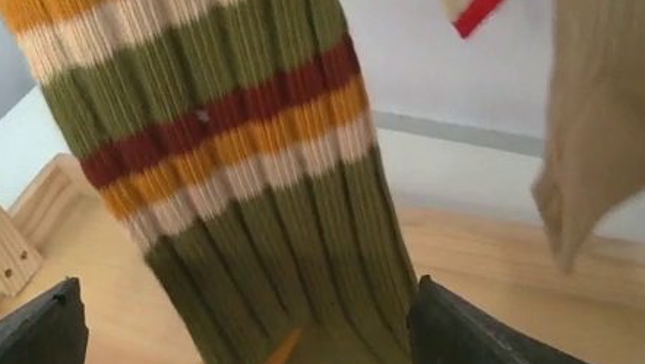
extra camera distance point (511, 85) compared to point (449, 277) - 79 mm
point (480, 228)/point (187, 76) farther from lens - Point (480, 228)
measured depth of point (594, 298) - 405 mm
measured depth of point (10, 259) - 536 mm
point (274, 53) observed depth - 138 mm
